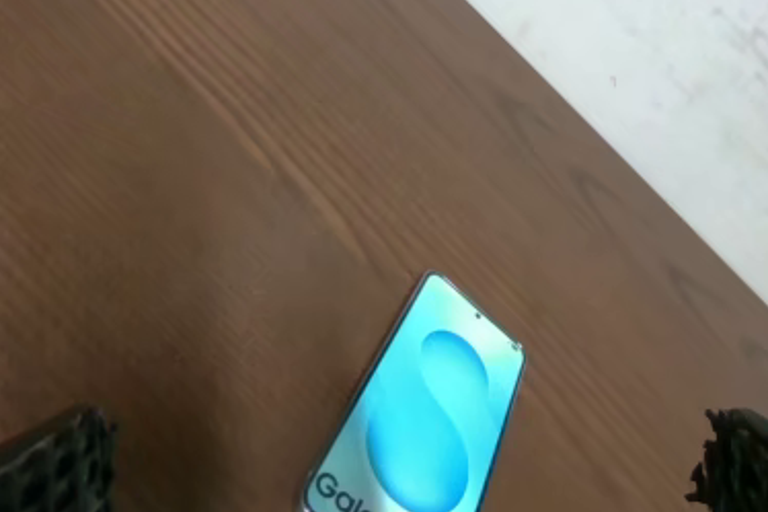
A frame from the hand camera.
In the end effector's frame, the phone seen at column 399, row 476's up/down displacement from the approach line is 134 mm down.
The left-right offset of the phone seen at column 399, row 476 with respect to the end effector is 3 mm left.
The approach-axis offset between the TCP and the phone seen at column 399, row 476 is 116 mm.
